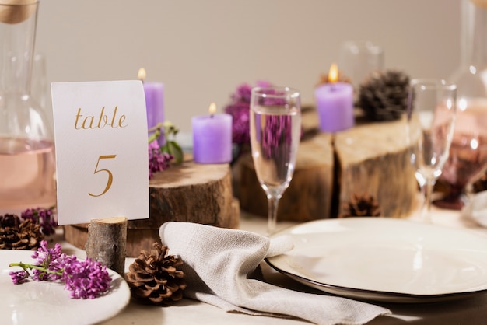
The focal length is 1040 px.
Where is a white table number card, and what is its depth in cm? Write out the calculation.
Location: (101, 150)
Edges: (98, 82), (103, 217)
Size in pixels = sqrt((103 - 98)^2 + (217 - 82)^2) = 135 px
Actual size ≈ 14.1 cm
Depth = focal length * actual size / size in pixels = 1040 * 14.1 / 135 = 108.6 cm
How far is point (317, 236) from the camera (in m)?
1.220
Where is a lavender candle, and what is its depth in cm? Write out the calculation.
Location: (334, 104)
Edges: (332, 65), (336, 131)
Size in pixels = sqrt((336 - 332)^2 + (131 - 65)^2) = 66 px
Actual size ≈ 9.5 cm
Depth = focal length * actual size / size in pixels = 1040 * 9.5 / 66 = 149.7 cm
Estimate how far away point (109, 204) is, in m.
1.094
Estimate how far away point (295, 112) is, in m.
1.225
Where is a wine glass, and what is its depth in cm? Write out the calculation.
Location: (275, 141)
Edges: (270, 234), (276, 86)
Size in pixels = sqrt((276 - 270)^2 + (234 - 86)^2) = 148 px
Actual size ≈ 17.4 cm
Depth = focal length * actual size / size in pixels = 1040 * 17.4 / 148 = 122.3 cm
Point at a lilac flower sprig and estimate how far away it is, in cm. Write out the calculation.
Location: (64, 272)
Edges: (11, 263), (110, 282)
Size in pixels = sqrt((110 - 11)^2 + (282 - 263)^2) = 101 px
Actual size ≈ 10.0 cm
Depth = focal length * actual size / size in pixels = 1040 * 10.0 / 101 = 103.0 cm
